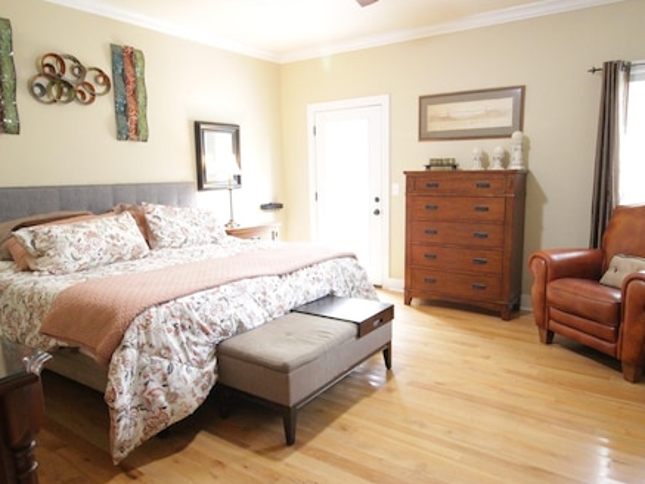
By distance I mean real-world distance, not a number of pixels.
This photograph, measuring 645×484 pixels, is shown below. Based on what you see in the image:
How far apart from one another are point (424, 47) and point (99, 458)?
4.30 meters

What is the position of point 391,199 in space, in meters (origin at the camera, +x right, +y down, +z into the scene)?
(0.76, -0.46, 4.99)

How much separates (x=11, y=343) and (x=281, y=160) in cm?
480

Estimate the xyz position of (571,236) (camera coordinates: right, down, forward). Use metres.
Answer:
(2.22, -0.04, 4.00)

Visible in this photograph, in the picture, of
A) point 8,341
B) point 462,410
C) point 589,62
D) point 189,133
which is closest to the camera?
point 8,341

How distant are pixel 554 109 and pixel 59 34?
4095 mm

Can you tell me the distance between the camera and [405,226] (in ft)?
14.9

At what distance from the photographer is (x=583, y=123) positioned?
3.83 meters

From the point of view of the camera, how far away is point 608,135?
358 cm

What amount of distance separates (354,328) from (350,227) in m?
2.82

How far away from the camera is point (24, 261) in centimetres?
296

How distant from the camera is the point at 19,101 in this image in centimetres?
347

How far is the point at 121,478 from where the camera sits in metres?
2.04

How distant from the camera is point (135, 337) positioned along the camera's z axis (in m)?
2.11

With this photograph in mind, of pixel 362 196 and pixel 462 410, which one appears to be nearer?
pixel 462 410

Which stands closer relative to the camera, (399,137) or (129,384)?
(129,384)

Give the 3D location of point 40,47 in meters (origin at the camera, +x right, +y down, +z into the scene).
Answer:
(-2.12, -1.46, 3.55)

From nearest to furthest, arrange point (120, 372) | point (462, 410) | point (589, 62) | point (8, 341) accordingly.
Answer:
point (8, 341) < point (120, 372) < point (462, 410) < point (589, 62)

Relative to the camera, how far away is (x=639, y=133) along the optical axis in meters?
3.60

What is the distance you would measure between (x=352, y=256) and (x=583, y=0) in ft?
9.23

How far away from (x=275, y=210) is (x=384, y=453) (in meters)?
3.89

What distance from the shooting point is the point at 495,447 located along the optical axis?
7.10 ft

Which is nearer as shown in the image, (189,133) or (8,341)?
(8,341)
